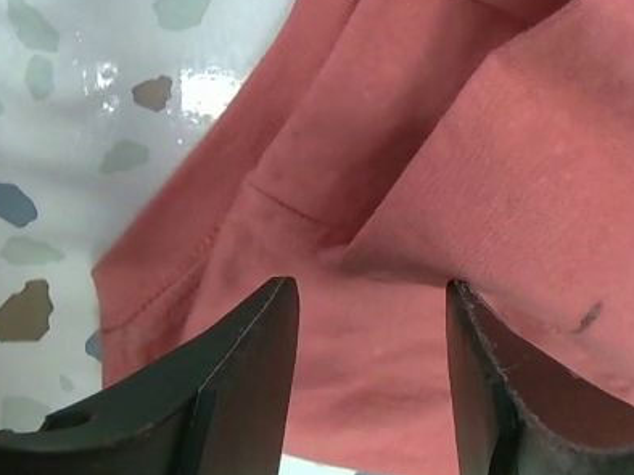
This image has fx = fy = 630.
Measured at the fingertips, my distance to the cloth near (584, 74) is 6.9 centimeters.
